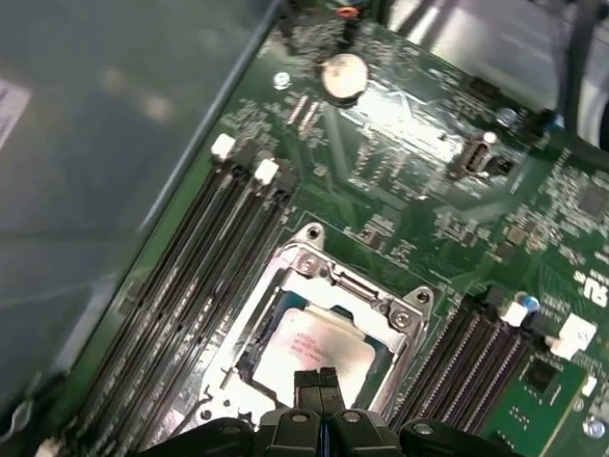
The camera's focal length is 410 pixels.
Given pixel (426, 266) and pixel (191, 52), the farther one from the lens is pixel (426, 266).
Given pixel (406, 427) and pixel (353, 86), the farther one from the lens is pixel (353, 86).
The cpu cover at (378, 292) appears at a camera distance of 177 millimeters.
